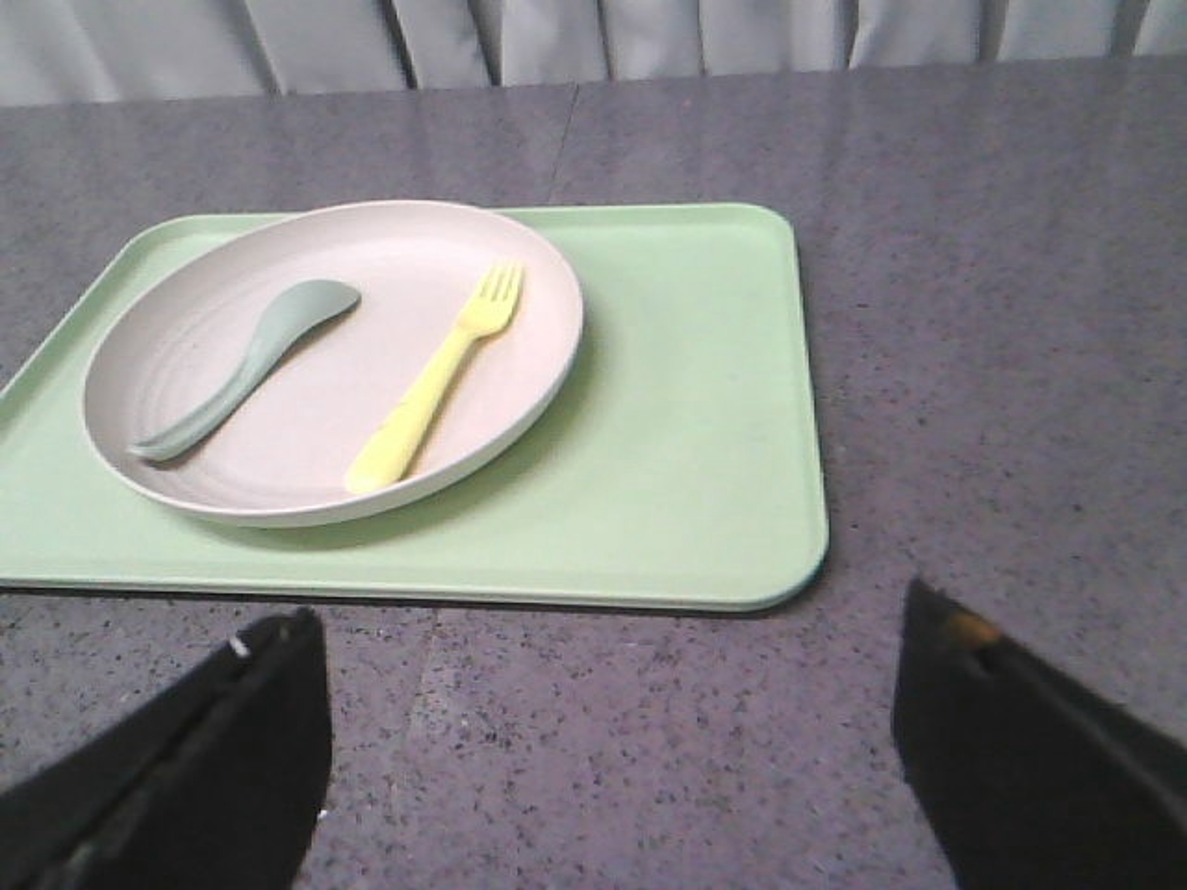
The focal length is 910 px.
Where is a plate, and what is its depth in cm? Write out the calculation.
Location: (273, 464)
Endpoints: (90, 438), (578, 291)
Size in pixels = sqrt((578 - 90)^2 + (438 - 291)^2) = 510 px
Physical size ≈ 21.5 cm
Depth = focal length * physical size / size in pixels = 910 * 21.5 / 510 = 38.4 cm
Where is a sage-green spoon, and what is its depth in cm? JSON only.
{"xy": [306, 305], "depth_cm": 45.0}
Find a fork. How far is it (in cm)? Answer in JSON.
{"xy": [381, 464], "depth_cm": 37.8}
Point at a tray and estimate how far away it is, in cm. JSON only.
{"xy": [664, 486], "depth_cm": 36.6}
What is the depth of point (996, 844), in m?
0.09
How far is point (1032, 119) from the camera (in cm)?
56.5
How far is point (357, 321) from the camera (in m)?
0.46
